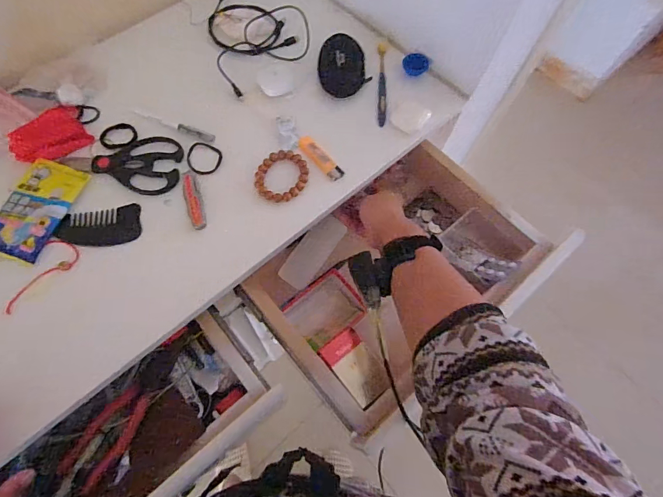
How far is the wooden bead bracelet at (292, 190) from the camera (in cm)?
55.4
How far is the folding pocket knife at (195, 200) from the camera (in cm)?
54.0
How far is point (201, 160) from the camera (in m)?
0.576
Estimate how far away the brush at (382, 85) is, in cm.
62.5
